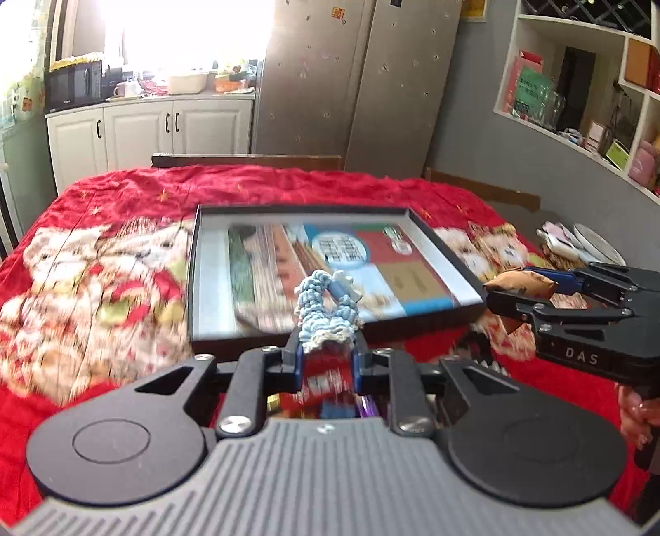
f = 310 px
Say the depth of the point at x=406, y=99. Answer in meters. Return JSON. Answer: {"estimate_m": 1.344}
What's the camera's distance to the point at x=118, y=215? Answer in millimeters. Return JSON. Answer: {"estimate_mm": 393}
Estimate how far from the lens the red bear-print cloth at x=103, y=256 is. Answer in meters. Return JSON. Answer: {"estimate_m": 0.320}
